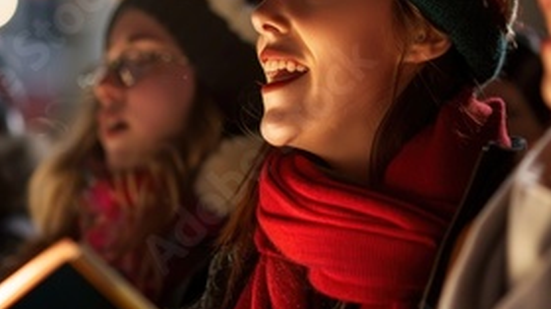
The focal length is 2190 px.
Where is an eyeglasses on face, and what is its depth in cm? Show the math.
Pixel: (130, 67)
Edge pixels: (79, 81), (183, 58)
Span in pixels = sqrt((183 - 79)^2 + (81 - 58)^2) = 107 px
Real span ≈ 12.6 cm
Depth = focal length * real span / span in pixels = 2190 * 12.6 / 107 = 257.9 cm
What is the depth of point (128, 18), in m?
2.619
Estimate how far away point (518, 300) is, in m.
1.730
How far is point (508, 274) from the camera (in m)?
1.767
